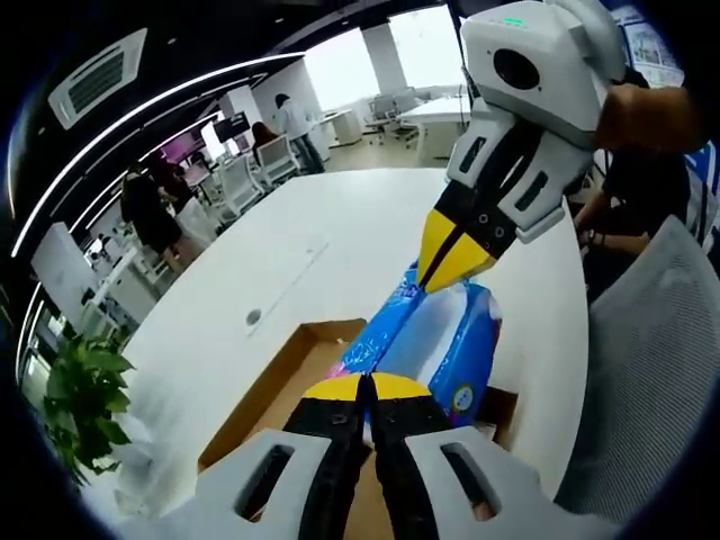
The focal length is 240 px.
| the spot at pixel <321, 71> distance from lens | 13 feet. |
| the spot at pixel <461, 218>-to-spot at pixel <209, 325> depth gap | 1 foot. |
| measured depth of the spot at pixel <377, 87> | 13 feet. |
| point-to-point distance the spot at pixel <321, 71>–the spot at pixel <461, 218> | 20 feet. |
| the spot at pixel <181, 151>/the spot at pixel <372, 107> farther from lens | The spot at pixel <372, 107>. |
